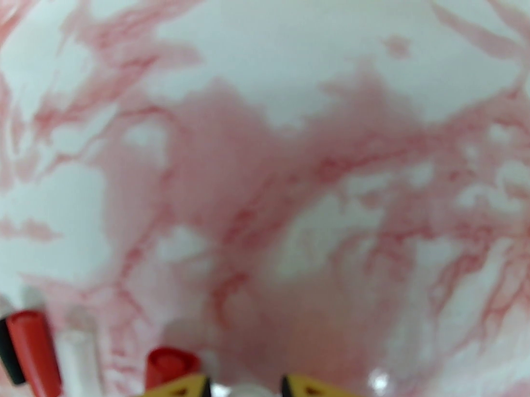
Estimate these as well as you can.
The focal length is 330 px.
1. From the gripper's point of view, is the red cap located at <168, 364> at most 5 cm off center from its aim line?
yep
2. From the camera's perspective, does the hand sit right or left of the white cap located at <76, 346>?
right
